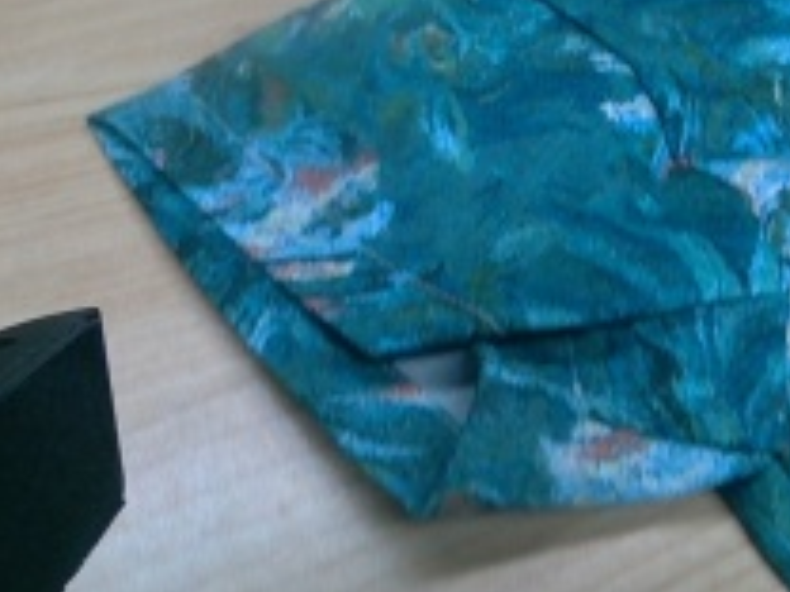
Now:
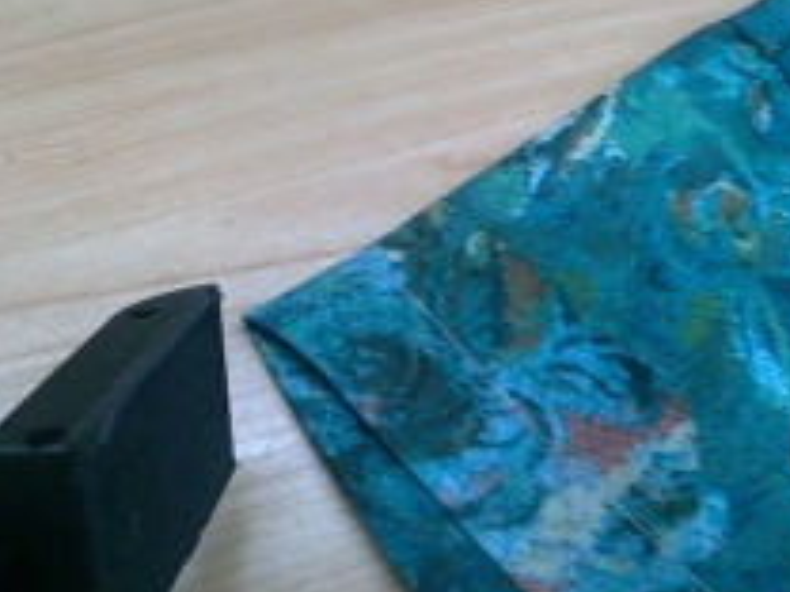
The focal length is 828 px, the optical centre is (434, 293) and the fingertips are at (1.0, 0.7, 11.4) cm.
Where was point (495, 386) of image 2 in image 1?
[249, 149]
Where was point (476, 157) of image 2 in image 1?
[258, 21]
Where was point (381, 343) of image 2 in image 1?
[170, 122]
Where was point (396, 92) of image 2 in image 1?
out of view
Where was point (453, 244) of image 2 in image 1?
[228, 68]
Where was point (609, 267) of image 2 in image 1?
[341, 82]
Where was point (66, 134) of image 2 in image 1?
out of view
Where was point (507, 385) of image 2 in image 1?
[257, 149]
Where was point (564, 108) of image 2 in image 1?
out of view
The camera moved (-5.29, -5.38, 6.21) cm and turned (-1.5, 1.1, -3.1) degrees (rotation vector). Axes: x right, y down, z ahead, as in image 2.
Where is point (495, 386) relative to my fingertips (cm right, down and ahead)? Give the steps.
Same point in image 1: (249, 149)
Lens distortion: small
Without the rotation = (249, 149) rotated by (1.5, -1.1, 3.1) degrees = (240, 116)
Shift in y = 116 - 386 = -270 px
Pixels from centre = 116 - 293 = -177 px
Depth = (focal length * move down - pixels from centre * move ahead) / shift = (828 * (-5.38) - (-177) * 6.21) / (-270) = (-4454.64 - (-1099.17)) / (-270) = -3355.47 / (-270) = 12.4 cm
Right of the camera = (x - centre x) * depth / focal length = (495 - 434) * 12.4 / 828 = 0.9 cm
Down from the camera = (y - centre y) * depth / focal length = (386 - 293) * 12.4 / 828 = 1.4 cm
From the fingertips = (right, down, depth) - fingertips = (0.9, 1.4, 12.4) - (1.0, 0.7, 11.4) = (-0.1, 0.7, 1.0) cm
Between the fingers? maybe
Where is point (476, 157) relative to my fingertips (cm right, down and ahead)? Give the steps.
Same point in image 1: (258, 21)
Lens distortion: small
Without the rotation = (258, 21) rotated by (1.5, -1.1, 3.1) degrees = (255, -14)
Shift in x = 255 - 476 = -221 px
Pixels from centre = 255 - 434 = -179 px
Depth = (focal length * move right - pixels from centre * move ahead) / shift = (828 * (-5.29) - (-179) * 6.21) / (-221) = (-4380.12 - (-1111.59)) / (-221) = -3268.53 / (-221) = 14.8 cm
Right of the camera = (x - centre x) * depth / focal length = (476 - 434) * 14.8 / 828 = 0.8 cm
Down from the camera = (y - centre y) * depth / focal length = (157 - 293) * 14.8 / 828 = -2.4 cm
From the fingertips = (right, down, depth) - fingertips = (0.8, -2.4, 14.8) - (1.0, 0.7, 11.4) = (-0.2, -3.1, 3.4) cm
Between the fingers? no
